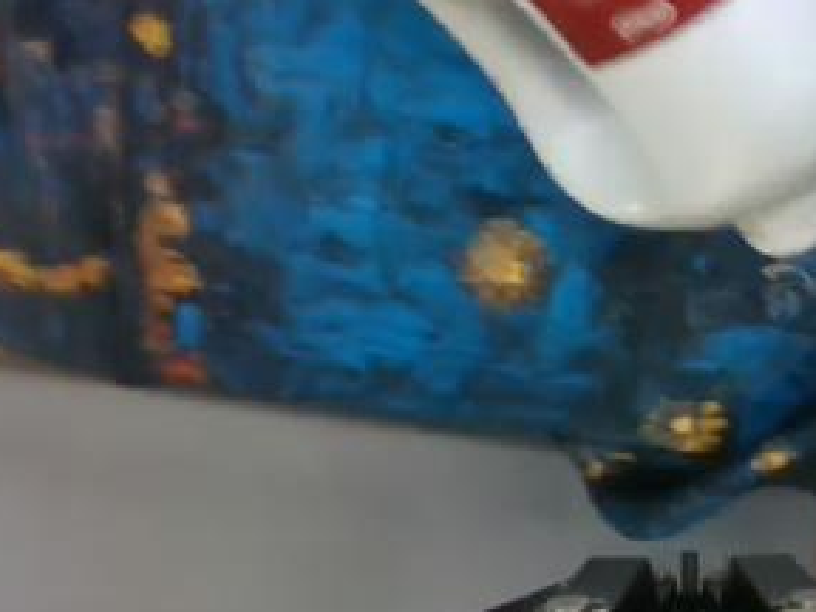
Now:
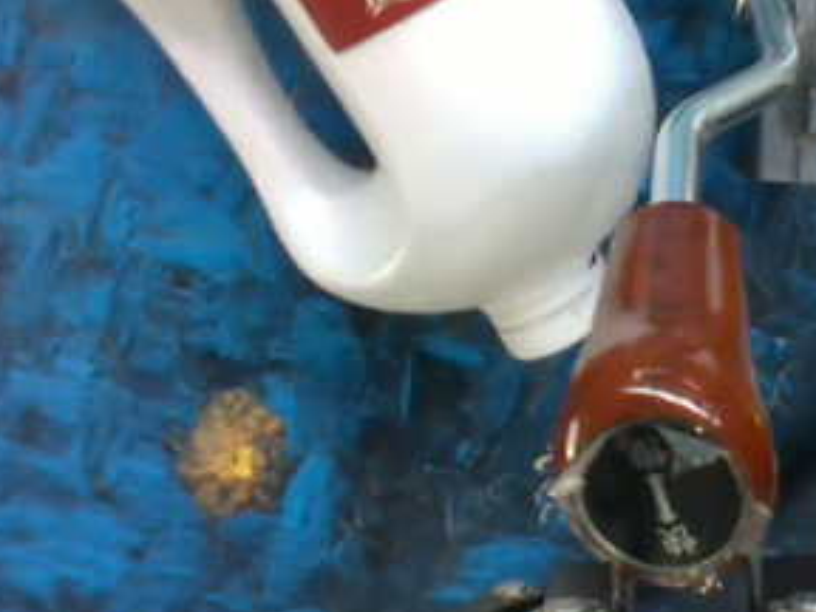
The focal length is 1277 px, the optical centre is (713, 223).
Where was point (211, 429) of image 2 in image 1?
[484, 248]
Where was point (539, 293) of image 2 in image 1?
[778, 214]
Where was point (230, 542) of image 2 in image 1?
[509, 329]
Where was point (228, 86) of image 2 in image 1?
[482, 34]
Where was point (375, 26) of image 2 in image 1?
[626, 48]
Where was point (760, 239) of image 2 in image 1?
out of view
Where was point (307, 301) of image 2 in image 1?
hidden
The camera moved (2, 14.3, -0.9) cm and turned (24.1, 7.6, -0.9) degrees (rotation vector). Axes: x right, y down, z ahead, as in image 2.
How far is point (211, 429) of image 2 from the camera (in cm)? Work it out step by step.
In image 1: (484, 248)
Lens distortion: small
Corrected for the turn = (484, 248) rotated by (-24.1, -7.6, 0.9) degrees = (261, 831)
Shift in y = 831 − 429 = 402 px
Pixels from centre = 831 − 223 = 608 px
Depth = (focal length × move down − pixels from centre × move ahead) / shift = (1277 × 14.3 − 608 × (-0.9)) / 402 = (18261.1 − (-547.2)) / 402 = 18808.3 / 402 = 46.8 cm
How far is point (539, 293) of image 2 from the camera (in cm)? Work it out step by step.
In image 1: (778, 214)
Lens distortion: small
Corrected for the turn = (778, 214) rotated by (-24.1, -7.6, 0.9) degrees = (599, 785)
Shift in y = 785 − 293 = 492 px
Pixels from centre = 785 − 223 = 562 px
Depth = (focal length × move down − pixels from centre × move ahead) / shift = (1277 × 14.3 − 562 × (-0.9)) / 492 = (18261.1 − (-505.8)) / 492 = 18766.9 / 492 = 38.1 cm
